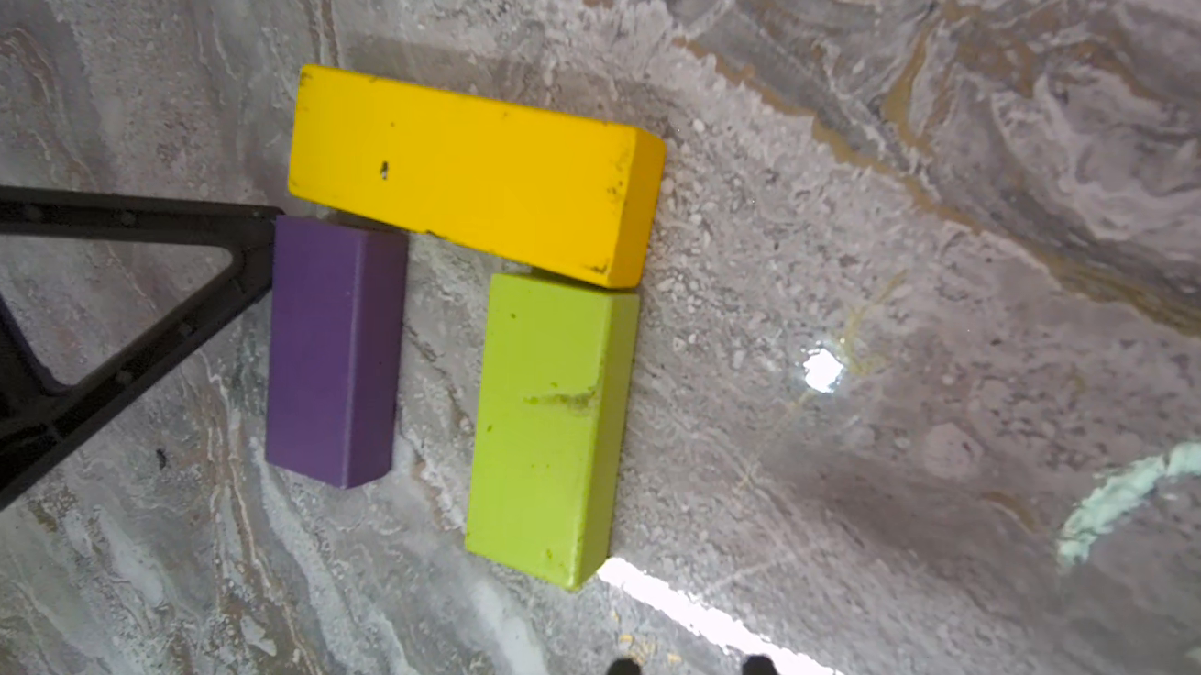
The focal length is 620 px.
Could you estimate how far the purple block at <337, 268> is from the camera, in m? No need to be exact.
0.15 m or so.
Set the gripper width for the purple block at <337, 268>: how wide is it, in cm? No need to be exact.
Roughly 3 cm.
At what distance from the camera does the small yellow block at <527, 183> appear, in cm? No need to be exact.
Its depth is about 13 cm.
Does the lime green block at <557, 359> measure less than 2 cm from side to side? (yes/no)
no
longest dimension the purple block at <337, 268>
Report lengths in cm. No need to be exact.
Approximately 6 cm.
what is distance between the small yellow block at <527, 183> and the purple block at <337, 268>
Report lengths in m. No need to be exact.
Looks like 0.06 m.
